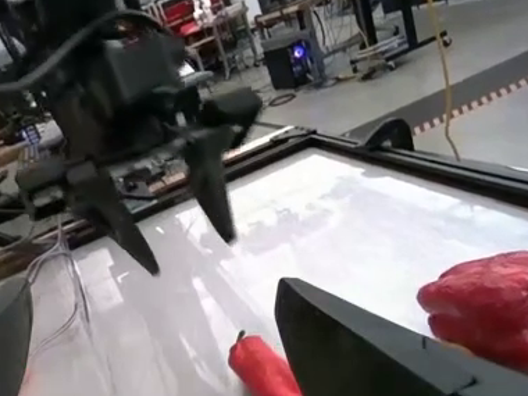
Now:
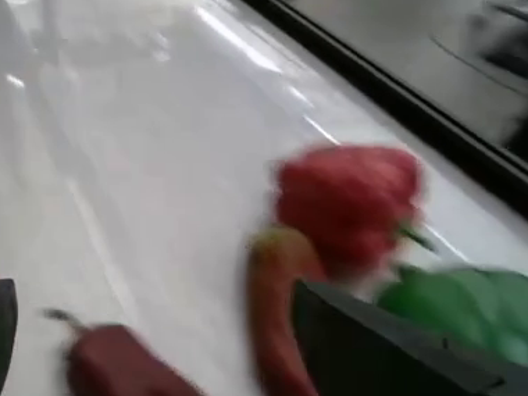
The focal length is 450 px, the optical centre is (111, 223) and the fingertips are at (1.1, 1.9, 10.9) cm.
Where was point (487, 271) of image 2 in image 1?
out of view
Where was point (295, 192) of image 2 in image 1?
[439, 312]
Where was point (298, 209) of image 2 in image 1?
[448, 325]
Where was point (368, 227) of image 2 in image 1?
[525, 325]
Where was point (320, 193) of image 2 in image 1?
[459, 307]
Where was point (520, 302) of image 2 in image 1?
out of view
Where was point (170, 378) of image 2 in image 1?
out of view
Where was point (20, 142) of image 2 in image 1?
[209, 328]
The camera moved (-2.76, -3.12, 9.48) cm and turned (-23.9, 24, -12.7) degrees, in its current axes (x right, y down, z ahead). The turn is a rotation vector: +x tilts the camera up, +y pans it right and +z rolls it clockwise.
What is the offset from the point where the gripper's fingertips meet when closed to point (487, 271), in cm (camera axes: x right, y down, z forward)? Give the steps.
Match in image 1: out of view, so can't triangulate
Depth by eye ≈ 18.5 cm
Right of the camera ≈ 15.7 cm
Down from the camera ≈ 2.0 cm
Offset = (right, down, depth) - fingertips = (15.7, 2.0, 18.5) - (1.1, 1.9, 10.9) = (14.6, 0.1, 7.6) cm
Between the fingers? no
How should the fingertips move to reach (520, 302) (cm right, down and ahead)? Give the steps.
Match in image 1: out of view, so can't triangulate
Depth by eye ≈ 17.1 cm
Right of the camera ≈ 15.7 cm
Down from the camera ≈ 3.0 cm
Offset = (right, down, depth) - fingertips = (15.7, 3.0, 17.1) - (1.1, 1.9, 10.9) = (14.6, 1.1, 6.2) cm
Between the fingers? no
